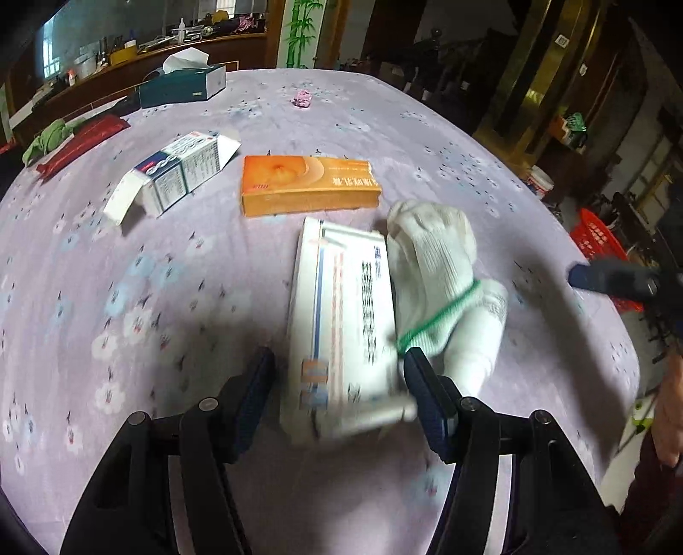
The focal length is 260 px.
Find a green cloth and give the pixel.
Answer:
(47,136)

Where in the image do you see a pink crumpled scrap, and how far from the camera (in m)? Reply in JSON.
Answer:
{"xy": [302, 97], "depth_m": 0.311}

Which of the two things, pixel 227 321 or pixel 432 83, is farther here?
pixel 432 83

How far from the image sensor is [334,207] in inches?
7.46

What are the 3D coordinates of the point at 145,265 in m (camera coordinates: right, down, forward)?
(-0.129, -0.012, 0.139)

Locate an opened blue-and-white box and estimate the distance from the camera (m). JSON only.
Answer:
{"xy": [175, 170], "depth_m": 0.156}

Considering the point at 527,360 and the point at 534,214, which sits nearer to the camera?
the point at 527,360

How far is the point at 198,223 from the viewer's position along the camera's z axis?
166 mm

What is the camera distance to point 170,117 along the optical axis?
26.8 centimetres

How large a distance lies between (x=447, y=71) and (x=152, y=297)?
3570 mm

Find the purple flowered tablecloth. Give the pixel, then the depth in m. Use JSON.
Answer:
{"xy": [150, 299], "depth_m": 0.128}

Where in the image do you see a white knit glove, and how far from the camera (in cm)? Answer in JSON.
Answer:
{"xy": [431, 265], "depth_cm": 13.5}

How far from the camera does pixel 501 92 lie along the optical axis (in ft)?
4.35

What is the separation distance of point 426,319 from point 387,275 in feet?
0.11

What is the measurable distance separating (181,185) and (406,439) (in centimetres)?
23.1

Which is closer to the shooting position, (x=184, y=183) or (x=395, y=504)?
(x=395, y=504)

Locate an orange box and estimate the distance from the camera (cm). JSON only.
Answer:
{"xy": [307, 185], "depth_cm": 17.2}

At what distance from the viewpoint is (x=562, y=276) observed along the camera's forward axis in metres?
0.21

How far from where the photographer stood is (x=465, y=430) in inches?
2.66

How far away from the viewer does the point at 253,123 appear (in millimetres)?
268

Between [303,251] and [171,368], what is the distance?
96 mm

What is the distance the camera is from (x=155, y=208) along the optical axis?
0.519 feet

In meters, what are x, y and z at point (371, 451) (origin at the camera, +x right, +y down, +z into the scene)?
(0.015, 0.080, 0.107)
